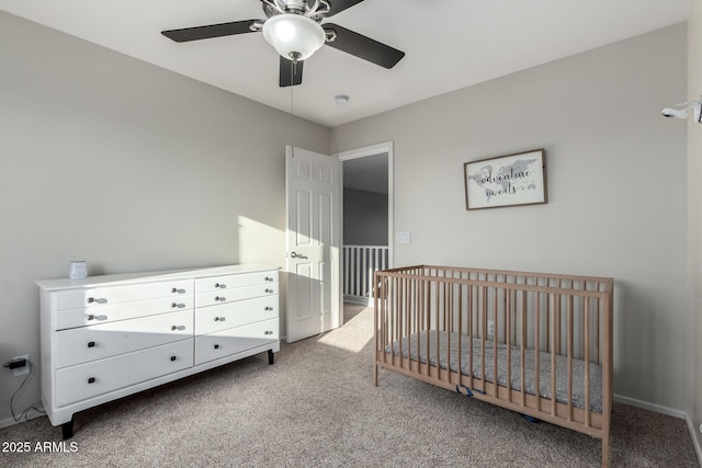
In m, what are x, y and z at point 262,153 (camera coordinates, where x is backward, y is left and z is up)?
(-3.34, 0.88, 0.80)

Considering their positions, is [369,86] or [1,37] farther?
[369,86]

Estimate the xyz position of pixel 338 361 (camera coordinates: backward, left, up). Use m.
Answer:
(-2.93, 0.11, -1.11)

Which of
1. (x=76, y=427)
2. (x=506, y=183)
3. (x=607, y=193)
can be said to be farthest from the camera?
(x=506, y=183)

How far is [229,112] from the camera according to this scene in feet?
10.1

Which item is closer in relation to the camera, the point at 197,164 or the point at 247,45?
the point at 247,45

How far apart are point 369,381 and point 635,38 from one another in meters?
2.96

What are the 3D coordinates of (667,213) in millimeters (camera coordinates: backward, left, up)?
(-2076, -1965, 129)

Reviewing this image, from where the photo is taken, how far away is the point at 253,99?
323 cm

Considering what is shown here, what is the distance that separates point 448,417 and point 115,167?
2.81 meters

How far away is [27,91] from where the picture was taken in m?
2.05

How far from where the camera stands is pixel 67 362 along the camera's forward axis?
1.83 metres

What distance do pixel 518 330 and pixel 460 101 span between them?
1997mm

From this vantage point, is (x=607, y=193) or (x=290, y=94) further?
(x=290, y=94)

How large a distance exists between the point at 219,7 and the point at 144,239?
1.68 meters

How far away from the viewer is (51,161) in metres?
2.12

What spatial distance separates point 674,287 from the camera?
205 cm

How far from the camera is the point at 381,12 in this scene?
1.95 metres

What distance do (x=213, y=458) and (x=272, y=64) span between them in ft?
8.45

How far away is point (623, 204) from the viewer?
2221mm

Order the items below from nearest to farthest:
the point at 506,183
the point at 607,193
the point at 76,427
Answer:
the point at 76,427, the point at 607,193, the point at 506,183

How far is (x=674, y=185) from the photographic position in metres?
2.06

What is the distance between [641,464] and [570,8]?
8.00ft
